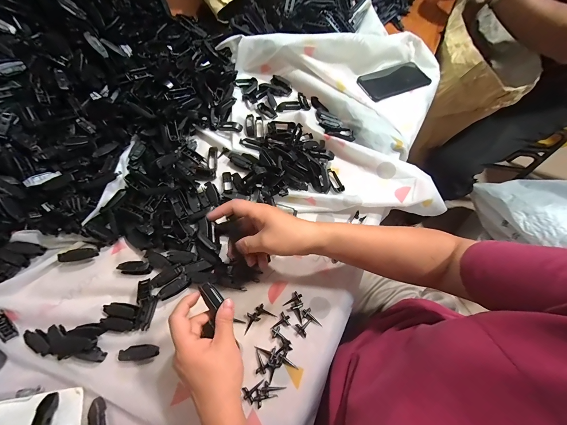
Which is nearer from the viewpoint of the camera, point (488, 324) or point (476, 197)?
point (488, 324)

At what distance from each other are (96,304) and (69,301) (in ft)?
0.139

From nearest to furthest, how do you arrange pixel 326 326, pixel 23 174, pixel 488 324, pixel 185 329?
1. pixel 488 324
2. pixel 185 329
3. pixel 326 326
4. pixel 23 174

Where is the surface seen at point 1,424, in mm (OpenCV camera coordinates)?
(-354, 267, 305)

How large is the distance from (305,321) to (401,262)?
0.161m

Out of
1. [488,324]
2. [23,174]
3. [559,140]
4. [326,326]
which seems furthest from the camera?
[559,140]

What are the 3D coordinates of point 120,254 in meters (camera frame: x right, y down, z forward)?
(-0.270, 0.069, 0.402)

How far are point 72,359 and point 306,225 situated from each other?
1.222 feet

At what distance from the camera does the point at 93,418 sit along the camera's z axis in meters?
0.306

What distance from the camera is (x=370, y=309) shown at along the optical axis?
0.469 meters

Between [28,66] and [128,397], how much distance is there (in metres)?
0.592

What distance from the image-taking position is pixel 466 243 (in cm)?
31.4

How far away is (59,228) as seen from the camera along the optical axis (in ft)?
1.256

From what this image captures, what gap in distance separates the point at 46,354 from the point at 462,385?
497 millimetres

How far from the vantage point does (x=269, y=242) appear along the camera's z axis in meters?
0.286

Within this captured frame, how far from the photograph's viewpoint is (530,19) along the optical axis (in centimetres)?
55.2

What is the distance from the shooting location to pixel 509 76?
0.647 metres

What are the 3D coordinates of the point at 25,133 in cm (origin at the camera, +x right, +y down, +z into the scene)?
(-44.5, -13.6, 41.9)

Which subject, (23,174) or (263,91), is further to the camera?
(263,91)

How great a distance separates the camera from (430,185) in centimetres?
44.1

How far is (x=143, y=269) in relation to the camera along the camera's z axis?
381 millimetres

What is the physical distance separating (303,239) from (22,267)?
1.492ft
